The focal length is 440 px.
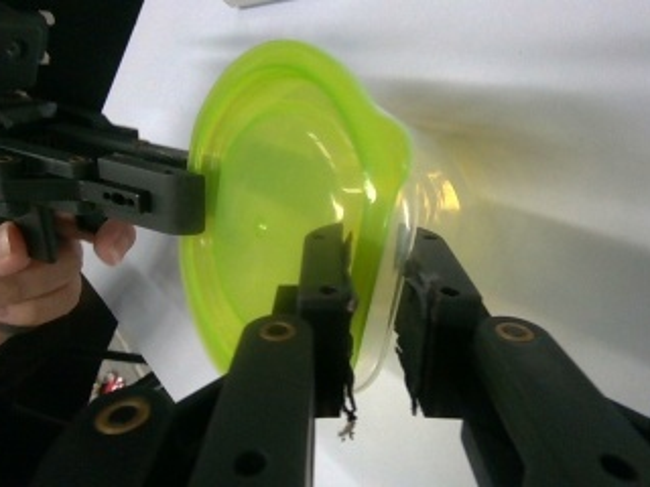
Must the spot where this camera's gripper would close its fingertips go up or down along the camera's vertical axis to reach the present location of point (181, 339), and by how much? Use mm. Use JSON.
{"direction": "down", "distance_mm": 51}

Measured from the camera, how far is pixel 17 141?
0.165 m

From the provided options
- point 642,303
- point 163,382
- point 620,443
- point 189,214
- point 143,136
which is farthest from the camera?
point 143,136

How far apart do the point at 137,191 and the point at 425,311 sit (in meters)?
0.121

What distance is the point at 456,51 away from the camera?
0.583 feet

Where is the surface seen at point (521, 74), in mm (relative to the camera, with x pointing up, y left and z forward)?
(60, -70, 156)

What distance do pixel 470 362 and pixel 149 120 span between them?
378 millimetres

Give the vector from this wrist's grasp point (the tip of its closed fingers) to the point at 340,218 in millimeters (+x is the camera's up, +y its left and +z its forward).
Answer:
(16, 5, 11)

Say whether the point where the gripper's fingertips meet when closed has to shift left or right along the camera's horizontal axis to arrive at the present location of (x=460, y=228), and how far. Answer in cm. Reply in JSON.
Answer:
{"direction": "right", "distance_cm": 4.0}

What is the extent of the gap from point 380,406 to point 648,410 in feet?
0.275

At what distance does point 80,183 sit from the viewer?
0.523 ft

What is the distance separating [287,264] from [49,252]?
110 mm

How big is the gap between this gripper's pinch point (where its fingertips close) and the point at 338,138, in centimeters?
3.7

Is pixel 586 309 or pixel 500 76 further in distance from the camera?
pixel 500 76

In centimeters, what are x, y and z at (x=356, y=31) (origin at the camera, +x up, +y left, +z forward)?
(10.7, -1.6, 22.1)

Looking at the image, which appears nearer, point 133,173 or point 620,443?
point 620,443

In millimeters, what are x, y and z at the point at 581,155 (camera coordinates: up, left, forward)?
(28, -80, 136)

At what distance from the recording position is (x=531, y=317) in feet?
0.446

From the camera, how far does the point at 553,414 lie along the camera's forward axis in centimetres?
5.1

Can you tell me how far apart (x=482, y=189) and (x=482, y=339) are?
3.94 inches

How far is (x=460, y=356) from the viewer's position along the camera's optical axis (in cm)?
7.5

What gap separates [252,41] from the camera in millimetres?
289

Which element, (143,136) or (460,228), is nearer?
(460,228)

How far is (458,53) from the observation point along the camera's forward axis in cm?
17.6

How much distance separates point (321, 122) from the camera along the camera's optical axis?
123 millimetres

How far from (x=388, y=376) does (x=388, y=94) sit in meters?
0.121

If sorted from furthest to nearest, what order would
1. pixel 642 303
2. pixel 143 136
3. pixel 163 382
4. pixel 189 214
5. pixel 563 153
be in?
pixel 143 136 → pixel 163 382 → pixel 189 214 → pixel 563 153 → pixel 642 303
